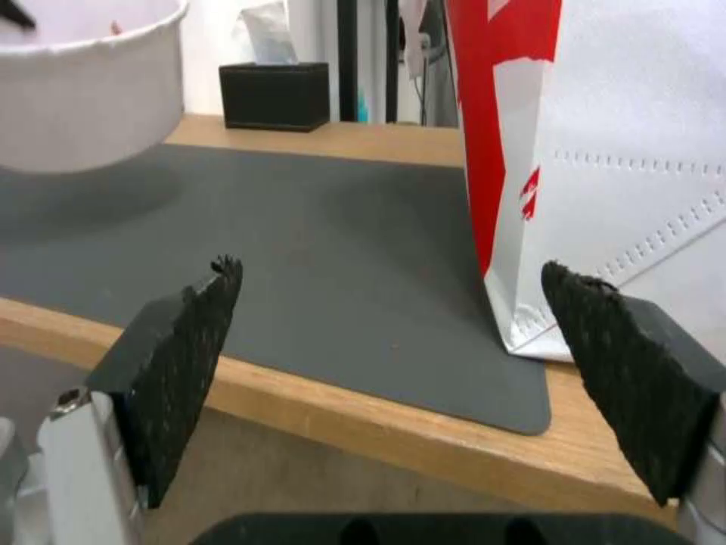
length estimate for the black tissue box at (278, 97) ... 227 mm
farther from lens, the black tissue box at (278, 97) or the beige plastic-wrapped ball at (91, 93) ... the black tissue box
